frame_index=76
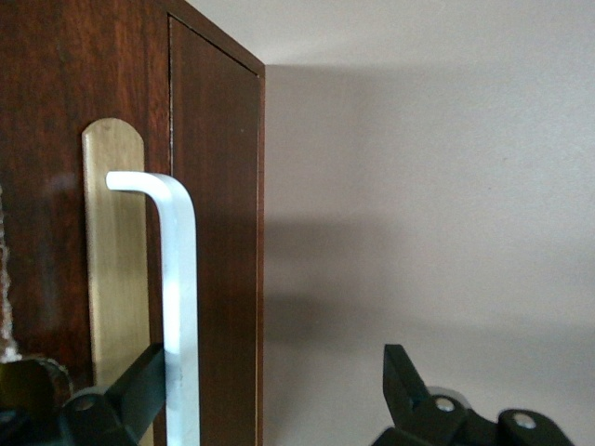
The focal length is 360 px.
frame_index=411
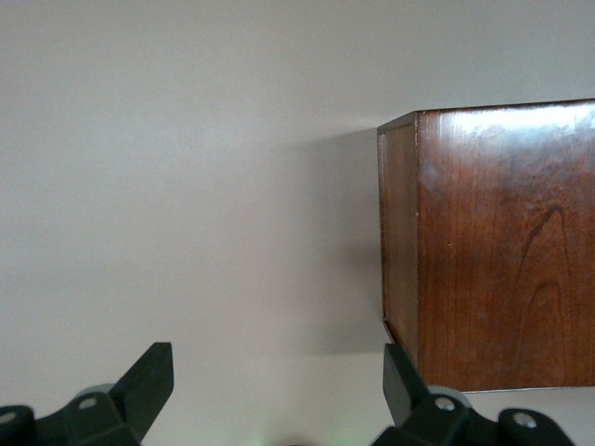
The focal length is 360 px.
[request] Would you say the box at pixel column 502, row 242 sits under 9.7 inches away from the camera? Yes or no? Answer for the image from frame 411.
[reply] no
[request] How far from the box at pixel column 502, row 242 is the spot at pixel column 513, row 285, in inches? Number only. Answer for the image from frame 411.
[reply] 2.2
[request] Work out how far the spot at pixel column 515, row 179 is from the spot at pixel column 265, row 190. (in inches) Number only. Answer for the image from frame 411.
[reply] 14.5
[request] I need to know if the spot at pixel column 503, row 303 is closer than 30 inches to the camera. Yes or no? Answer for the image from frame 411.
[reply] yes
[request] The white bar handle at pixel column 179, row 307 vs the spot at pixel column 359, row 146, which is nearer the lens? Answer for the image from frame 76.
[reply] white bar handle at pixel column 179, row 307
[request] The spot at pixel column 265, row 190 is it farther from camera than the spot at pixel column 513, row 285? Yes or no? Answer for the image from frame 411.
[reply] yes
